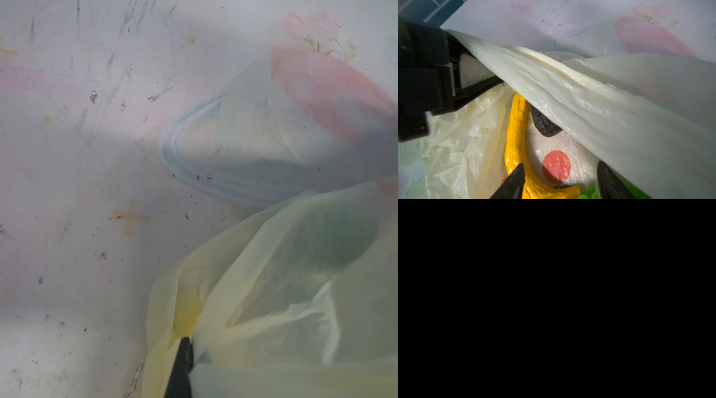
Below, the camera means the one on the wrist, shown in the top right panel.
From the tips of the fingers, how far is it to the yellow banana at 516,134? Close to 0.093 m.
